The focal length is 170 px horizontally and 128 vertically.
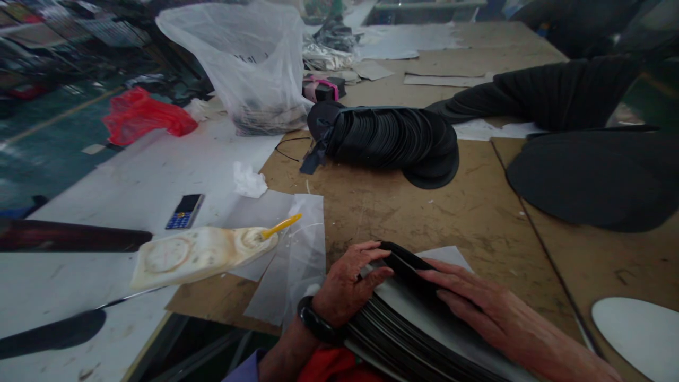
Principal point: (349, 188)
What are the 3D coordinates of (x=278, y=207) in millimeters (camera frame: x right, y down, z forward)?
(-191, 66, 445)

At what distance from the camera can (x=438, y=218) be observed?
405 millimetres

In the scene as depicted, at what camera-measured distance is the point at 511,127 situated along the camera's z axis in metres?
0.565

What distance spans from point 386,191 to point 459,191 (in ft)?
0.635

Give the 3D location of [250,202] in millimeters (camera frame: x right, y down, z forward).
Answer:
(-277, 51, 463)

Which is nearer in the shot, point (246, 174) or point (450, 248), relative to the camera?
point (450, 248)

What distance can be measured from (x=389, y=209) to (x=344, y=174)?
0.614 ft

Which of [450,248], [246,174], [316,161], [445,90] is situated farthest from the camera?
[445,90]

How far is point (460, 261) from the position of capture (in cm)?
34.9

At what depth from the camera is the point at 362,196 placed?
1.472 ft

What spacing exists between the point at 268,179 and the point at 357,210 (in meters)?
0.298

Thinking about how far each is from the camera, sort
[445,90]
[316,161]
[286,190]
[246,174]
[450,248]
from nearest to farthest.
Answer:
1. [450,248]
2. [246,174]
3. [286,190]
4. [316,161]
5. [445,90]

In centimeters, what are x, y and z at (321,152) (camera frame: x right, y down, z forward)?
(-8.2, -14.1, 48.2)

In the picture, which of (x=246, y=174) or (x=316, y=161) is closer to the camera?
(x=246, y=174)

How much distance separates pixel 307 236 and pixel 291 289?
135 mm

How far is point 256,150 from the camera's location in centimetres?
58.1

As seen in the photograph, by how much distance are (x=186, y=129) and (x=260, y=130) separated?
0.330m

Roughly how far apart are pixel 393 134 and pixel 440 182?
0.707 feet

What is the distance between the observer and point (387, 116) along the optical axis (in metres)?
0.424

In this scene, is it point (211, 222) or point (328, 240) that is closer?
point (328, 240)

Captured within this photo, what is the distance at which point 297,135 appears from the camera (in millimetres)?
606

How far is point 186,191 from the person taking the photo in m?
0.495

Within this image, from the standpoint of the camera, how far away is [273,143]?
598 millimetres
